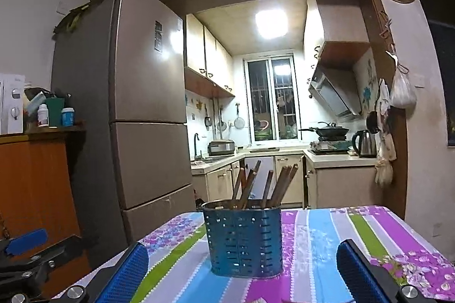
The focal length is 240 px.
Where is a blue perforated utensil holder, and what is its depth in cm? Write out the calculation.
Pixel: (245, 240)
Edge pixels: (207, 240), (281, 238)
Apparent size = √((281 - 207)² + (240 - 238)²) = 74 px
True size ≈ 14.1 cm
Distance from the camera = focal length × true size / apparent size = 240 × 14.1 / 74 = 45.7 cm
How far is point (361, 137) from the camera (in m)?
1.619
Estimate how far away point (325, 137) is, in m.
2.169
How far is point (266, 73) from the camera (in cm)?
347.7
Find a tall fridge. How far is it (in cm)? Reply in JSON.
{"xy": [119, 63], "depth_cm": 79.1}
